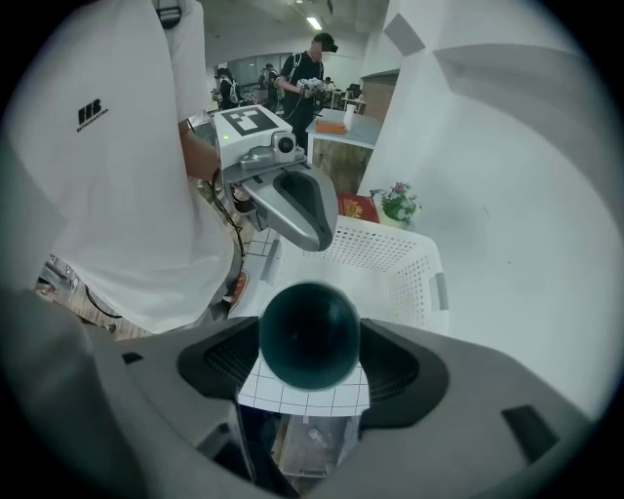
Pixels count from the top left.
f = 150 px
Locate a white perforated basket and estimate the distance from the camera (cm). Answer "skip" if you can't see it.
[396, 258], 39 cm

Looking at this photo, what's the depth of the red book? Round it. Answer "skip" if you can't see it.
52 cm

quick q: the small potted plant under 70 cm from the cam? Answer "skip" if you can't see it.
yes

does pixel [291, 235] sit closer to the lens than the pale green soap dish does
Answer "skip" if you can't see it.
skip

